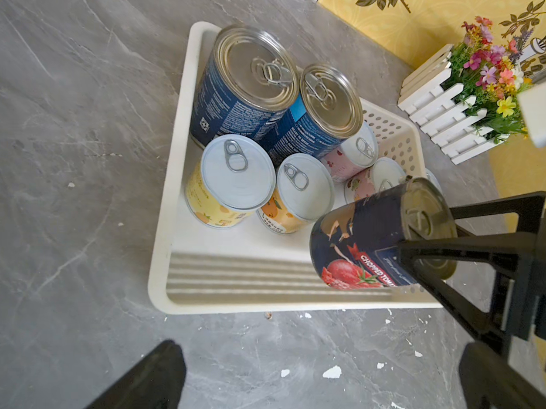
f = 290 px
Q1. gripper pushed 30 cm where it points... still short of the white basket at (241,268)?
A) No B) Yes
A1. A)

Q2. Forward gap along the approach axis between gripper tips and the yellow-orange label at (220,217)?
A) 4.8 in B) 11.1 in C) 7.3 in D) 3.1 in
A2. C)

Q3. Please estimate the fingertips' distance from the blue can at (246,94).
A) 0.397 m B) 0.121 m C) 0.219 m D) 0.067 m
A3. C)

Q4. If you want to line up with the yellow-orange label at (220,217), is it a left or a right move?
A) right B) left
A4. B)

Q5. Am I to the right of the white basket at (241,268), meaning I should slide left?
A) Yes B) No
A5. A)

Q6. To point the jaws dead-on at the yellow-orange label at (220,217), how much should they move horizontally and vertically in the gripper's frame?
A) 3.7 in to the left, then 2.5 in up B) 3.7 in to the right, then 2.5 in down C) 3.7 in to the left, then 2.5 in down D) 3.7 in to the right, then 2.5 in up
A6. C)

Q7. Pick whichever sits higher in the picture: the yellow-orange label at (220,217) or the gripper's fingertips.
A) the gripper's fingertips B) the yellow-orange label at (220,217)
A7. B)

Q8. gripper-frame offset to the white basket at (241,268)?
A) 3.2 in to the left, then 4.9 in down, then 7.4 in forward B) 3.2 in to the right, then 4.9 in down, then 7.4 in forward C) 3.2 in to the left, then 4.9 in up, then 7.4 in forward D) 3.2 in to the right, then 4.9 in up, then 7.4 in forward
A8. A)

